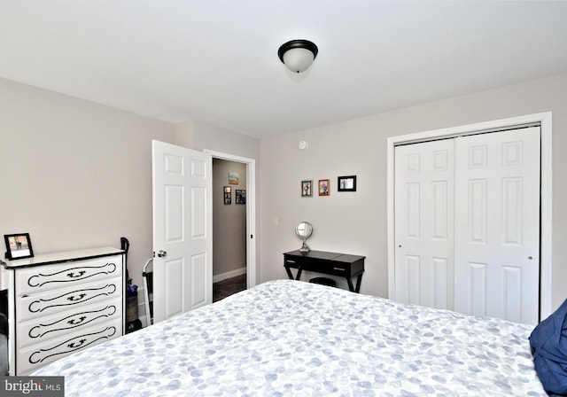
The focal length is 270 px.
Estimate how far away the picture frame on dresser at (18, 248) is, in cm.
223.8
